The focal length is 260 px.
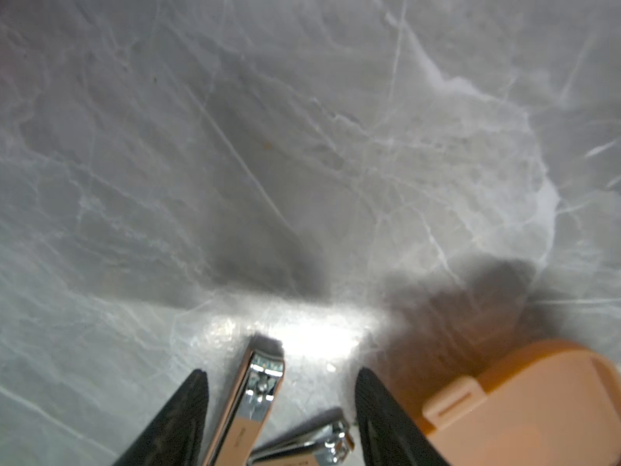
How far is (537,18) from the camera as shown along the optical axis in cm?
10.3

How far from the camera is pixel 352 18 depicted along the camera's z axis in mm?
97

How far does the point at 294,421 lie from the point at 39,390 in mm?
126

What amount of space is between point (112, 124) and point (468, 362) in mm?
186

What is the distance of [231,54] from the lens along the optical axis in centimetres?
9.4

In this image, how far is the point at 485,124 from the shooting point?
0.359 feet

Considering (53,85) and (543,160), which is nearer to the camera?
(53,85)

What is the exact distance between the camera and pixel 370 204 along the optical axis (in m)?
0.112

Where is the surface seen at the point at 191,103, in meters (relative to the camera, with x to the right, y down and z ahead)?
(-0.046, -0.047, 0.096)

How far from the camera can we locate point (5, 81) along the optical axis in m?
0.088

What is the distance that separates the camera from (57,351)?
0.364 feet

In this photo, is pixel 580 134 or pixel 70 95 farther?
pixel 580 134

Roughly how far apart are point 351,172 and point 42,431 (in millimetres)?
192

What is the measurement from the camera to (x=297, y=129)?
0.102m

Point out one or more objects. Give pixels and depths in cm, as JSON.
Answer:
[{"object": "table", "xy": [310, 335], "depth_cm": 12.2}, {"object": "copper-toned metal clipper", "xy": [254, 403], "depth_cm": 11.8}]

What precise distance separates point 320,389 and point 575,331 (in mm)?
124

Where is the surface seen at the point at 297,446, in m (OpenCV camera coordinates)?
(-0.007, 0.103, 0.133)
